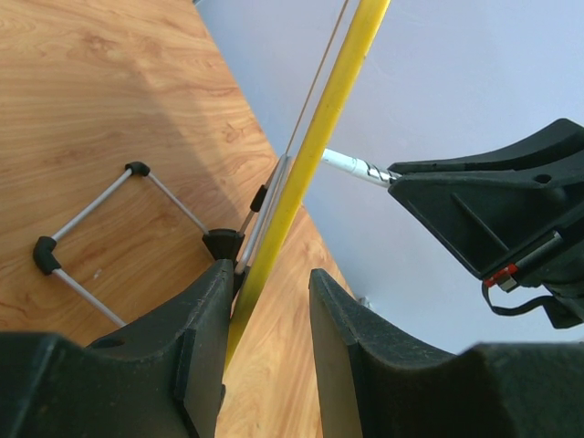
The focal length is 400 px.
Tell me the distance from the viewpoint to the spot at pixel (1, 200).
23 cm
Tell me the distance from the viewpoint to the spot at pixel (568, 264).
24 cm
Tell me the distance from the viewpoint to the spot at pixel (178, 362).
7 cm
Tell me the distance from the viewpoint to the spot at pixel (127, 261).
30 cm
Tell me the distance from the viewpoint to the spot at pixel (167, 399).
6 cm
